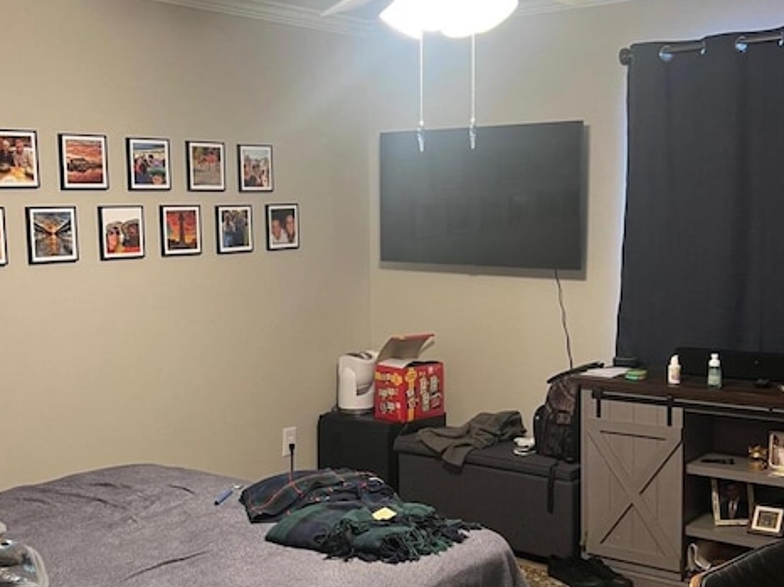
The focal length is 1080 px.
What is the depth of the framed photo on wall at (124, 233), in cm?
479.3
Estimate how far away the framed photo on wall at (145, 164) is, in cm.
487.9
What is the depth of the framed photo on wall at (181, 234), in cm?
504.7
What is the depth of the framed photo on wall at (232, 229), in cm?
529.9
